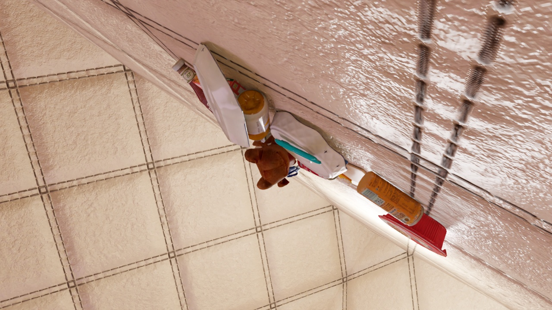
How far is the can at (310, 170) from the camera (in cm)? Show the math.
Edges: (297, 163), (335, 178)
True size: about 10.7 cm
Size in pixels = sqrt((335 - 297)^2 + (178 - 163)^2) = 41 px
Focal length: about 400 px
Depth = focal length * true size / size in pixels = 400 * 10.7 / 41 = 104.4 cm
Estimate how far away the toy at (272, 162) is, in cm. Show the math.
Edges: (259, 140), (279, 187)
True size: about 13.0 cm
Size in pixels = sqrt((279 - 259)^2 + (187 - 140)^2) = 51 px
Depth = focal length * true size / size in pixels = 400 * 13.0 / 51 = 102.0 cm
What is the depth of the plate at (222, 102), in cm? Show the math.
Edges: (196, 50), (249, 147)
True size: about 21.7 cm
Size in pixels = sqrt((249 - 196)^2 + (147 - 50)^2) = 111 px
Depth = focal length * true size / size in pixels = 400 * 21.7 / 111 = 78.2 cm
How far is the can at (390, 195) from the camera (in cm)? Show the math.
Edges: (360, 179), (420, 218)
True size: about 15.9 cm
Size in pixels = sqrt((420 - 360)^2 + (218 - 179)^2) = 72 px
Depth = focal length * true size / size in pixels = 400 * 15.9 / 72 = 88.3 cm
